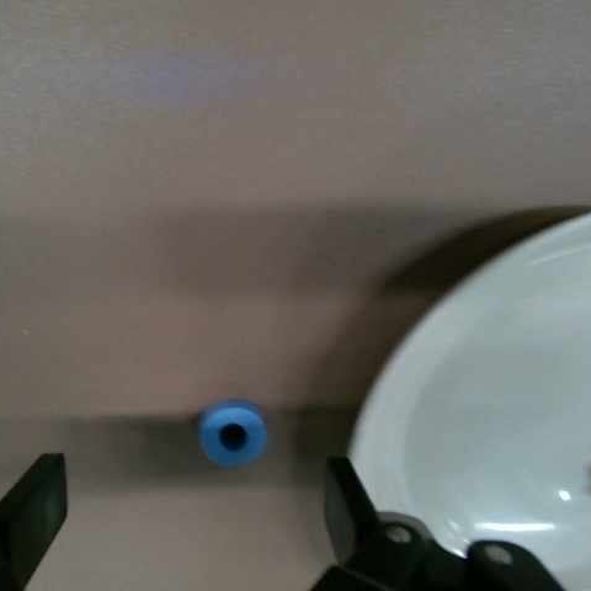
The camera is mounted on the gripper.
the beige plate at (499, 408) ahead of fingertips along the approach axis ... 0.7 inches
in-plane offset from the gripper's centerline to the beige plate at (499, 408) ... 4.5 inches right; 0.6 inches up
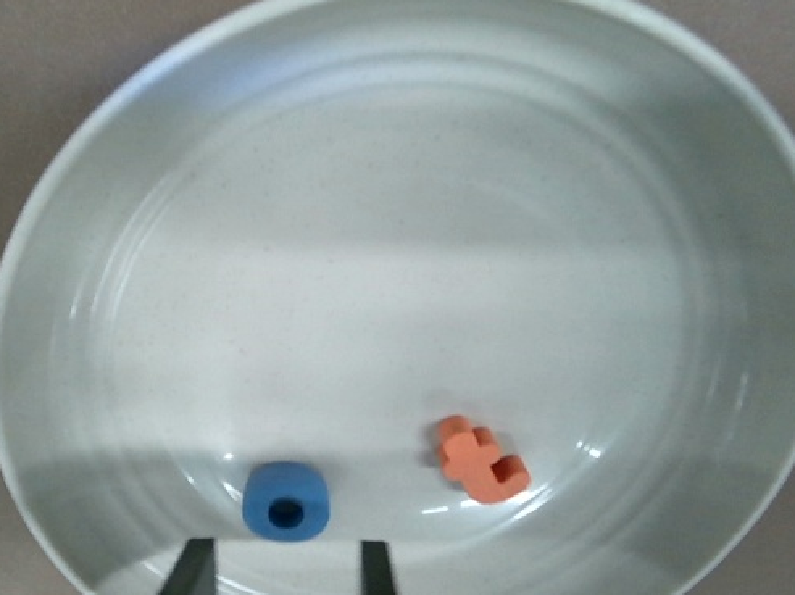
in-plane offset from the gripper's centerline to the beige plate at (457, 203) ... 1.6 inches right; 3.8 inches up
